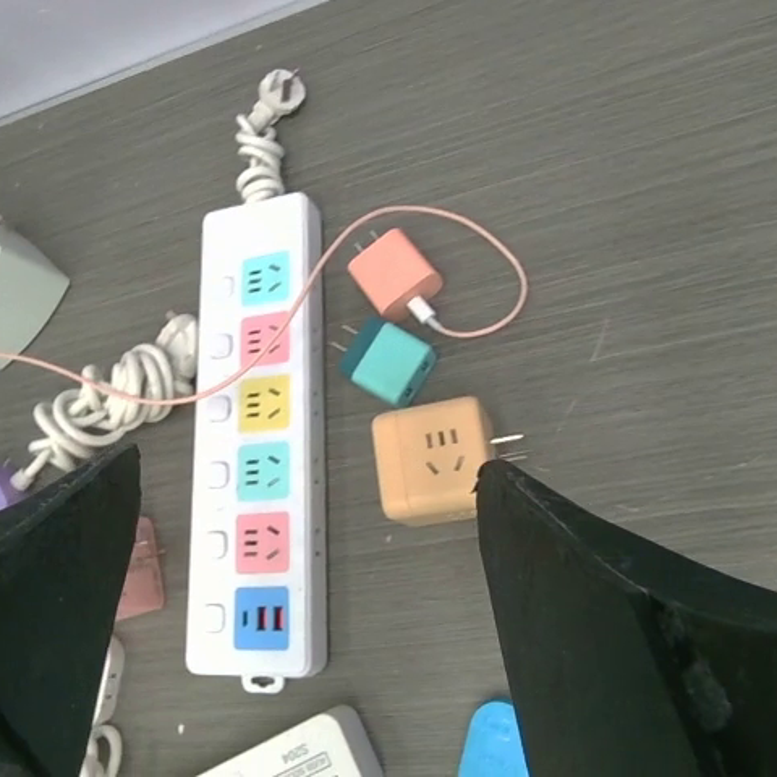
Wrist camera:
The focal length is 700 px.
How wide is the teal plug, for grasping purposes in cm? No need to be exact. 5 centimeters
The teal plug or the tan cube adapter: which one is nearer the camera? the tan cube adapter
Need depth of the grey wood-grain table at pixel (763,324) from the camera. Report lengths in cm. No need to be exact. 37 centimeters
